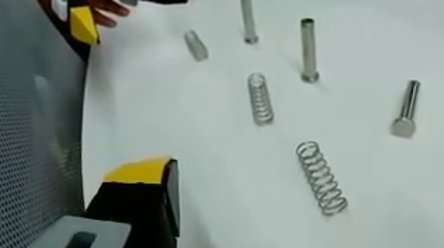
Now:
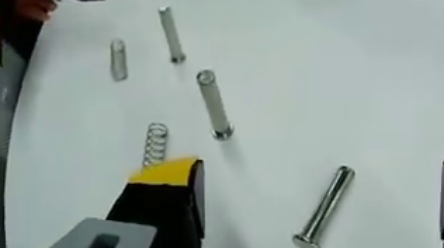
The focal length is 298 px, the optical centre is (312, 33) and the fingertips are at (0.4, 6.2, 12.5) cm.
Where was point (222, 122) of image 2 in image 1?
[312, 67]
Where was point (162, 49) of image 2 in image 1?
[234, 35]
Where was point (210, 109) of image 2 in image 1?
[304, 55]
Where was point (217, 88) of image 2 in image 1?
[313, 36]
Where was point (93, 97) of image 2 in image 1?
[178, 74]
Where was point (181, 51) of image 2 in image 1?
[255, 33]
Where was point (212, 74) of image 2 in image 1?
[311, 23]
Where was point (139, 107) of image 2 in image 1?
[225, 77]
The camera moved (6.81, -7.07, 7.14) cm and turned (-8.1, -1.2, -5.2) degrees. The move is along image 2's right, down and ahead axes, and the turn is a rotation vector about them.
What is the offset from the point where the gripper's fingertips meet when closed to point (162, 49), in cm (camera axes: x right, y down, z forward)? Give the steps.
Same point in image 1: (234, 35)
Lens distortion: too large to triangulate
Depth ≈ 28.5 cm
Right of the camera ≈ -15.8 cm
Down from the camera ≈ 1.7 cm
Offset = (right, down, depth) - fingertips = (-15.8, 1.7, 28.5) - (0.4, 6.2, 12.5) = (-16.2, -4.5, 16.0) cm
Is that point where the fingertips would close? no
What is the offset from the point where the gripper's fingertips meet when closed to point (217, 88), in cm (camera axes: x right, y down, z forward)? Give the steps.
Same point in image 1: (313, 36)
Lens distortion: small
With the camera's turn undone = (313, 36) rotated by (8.1, 1.2, 5.2) degrees = (321, -6)
Shift in x = 321 - 217 = 104 px
Pixels from centre = 321 - 312 = 9 px
Depth = (focal length · move right - pixels from centre · move ahead) / shift = (298 · 6.81 - 9 · 7.14) / 104 = (2029.38 - 64.26) / 104 = 1965.12 / 104 = 18.9 cm
Right of the camera ≈ -6.4 cm
Down from the camera ≈ 3.7 cm
Offset = (right, down, depth) - fingertips = (-6.4, 3.7, 18.9) - (0.4, 6.2, 12.5) = (-6.8, -2.5, 6.4) cm
Is that point where the fingertips would close? no
